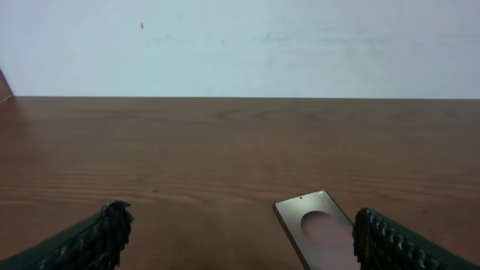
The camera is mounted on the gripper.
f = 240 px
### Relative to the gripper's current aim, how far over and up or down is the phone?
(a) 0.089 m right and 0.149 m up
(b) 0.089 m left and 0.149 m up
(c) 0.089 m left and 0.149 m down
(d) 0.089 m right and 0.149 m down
d

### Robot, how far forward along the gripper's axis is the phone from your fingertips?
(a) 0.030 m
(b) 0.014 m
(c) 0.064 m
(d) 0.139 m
d

